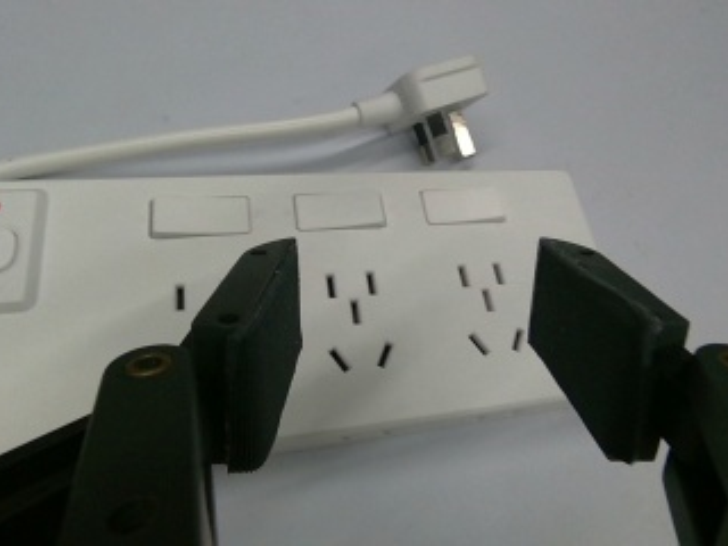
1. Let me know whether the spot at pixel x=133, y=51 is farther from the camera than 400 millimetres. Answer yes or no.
no
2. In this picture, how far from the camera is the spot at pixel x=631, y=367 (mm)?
around 77 millimetres
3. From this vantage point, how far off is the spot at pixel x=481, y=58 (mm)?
around 240 millimetres
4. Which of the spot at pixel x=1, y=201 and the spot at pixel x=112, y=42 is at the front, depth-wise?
the spot at pixel x=1, y=201
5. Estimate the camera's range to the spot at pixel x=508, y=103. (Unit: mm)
around 230 millimetres
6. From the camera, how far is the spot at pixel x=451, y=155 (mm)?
around 201 millimetres
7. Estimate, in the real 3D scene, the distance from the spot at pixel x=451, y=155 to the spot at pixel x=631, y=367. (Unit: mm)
around 140 millimetres
